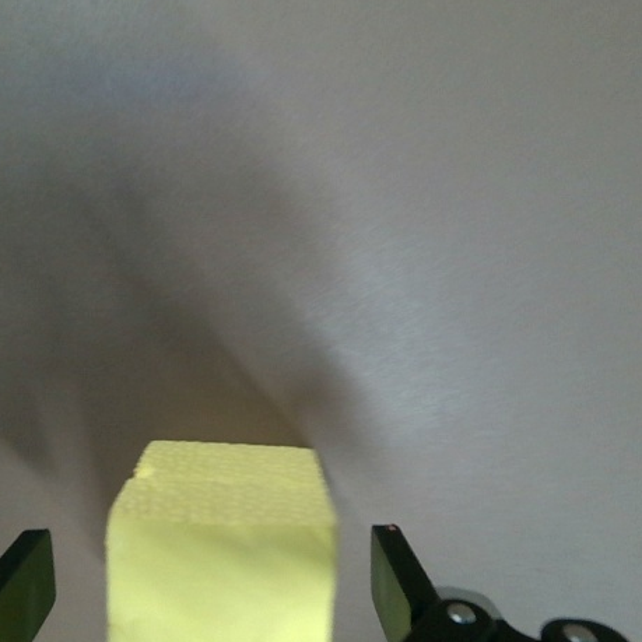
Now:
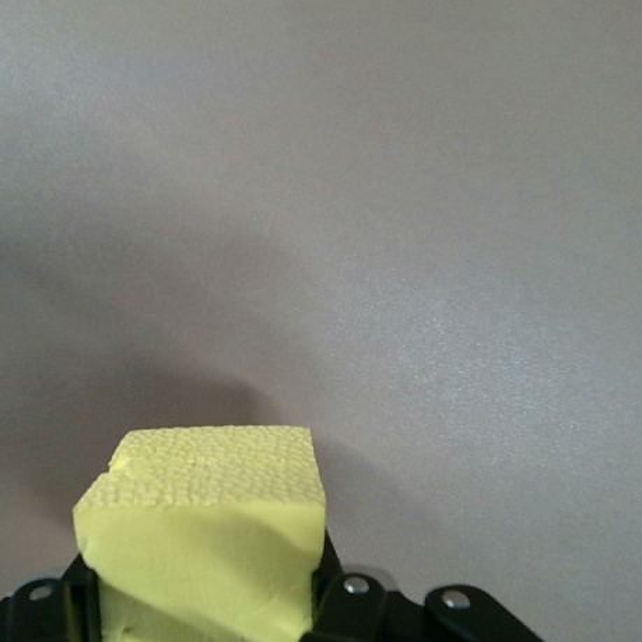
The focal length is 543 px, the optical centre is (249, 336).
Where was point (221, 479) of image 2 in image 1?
moved
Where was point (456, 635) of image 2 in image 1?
on the gripper
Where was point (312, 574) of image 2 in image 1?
on the gripper
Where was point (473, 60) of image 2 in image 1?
out of view
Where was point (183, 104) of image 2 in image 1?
out of view
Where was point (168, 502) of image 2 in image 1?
moved
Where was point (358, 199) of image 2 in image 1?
out of view
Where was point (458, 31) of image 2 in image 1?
out of view
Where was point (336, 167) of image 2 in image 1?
out of view
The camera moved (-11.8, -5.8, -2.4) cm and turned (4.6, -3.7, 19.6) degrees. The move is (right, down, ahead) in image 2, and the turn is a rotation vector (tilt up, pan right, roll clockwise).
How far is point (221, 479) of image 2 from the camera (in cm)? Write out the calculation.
Match in image 1: it moved, so can't triangulate
Depth by eye ≈ 12.7 cm
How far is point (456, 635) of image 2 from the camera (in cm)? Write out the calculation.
Match in image 1: it moves with the camera, so can't triangulate
Depth by eye ≈ 9.7 cm
